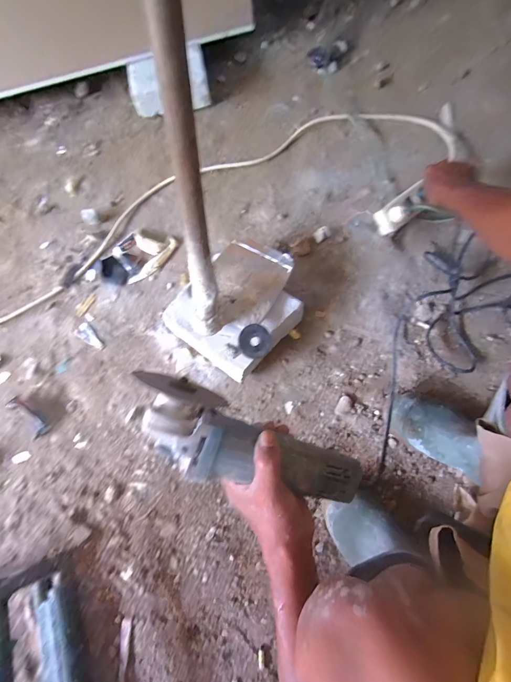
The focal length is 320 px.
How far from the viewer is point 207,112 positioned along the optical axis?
860 millimetres

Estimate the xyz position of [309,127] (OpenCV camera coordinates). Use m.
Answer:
(0.138, -0.541, 0.802)

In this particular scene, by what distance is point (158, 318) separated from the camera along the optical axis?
2.355 feet

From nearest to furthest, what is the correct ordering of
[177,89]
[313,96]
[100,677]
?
[177,89], [100,677], [313,96]

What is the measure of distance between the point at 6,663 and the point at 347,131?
1220mm

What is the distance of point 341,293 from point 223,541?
55.1cm

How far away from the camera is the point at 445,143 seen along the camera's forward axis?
76.9 centimetres

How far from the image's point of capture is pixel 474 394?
605 millimetres

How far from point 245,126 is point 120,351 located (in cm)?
69.0

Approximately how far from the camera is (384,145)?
0.80 meters

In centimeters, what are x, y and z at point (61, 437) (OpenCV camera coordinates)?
(-40.2, 20.0, 65.3)

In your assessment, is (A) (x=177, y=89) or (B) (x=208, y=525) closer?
(A) (x=177, y=89)

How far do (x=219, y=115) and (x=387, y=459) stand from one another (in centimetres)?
94.9

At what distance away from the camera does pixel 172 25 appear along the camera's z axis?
266 mm

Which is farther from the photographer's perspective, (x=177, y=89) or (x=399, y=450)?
(x=399, y=450)

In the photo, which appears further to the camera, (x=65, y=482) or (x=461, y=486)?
(x=65, y=482)

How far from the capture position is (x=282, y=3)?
95.9 cm

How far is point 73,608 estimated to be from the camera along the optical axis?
550 mm

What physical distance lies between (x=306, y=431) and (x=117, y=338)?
0.46 m

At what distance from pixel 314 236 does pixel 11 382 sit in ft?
2.43

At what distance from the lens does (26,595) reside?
570 millimetres

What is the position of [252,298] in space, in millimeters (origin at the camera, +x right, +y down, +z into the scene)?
(-7, -84, 628)

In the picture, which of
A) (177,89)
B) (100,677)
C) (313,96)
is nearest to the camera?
(177,89)
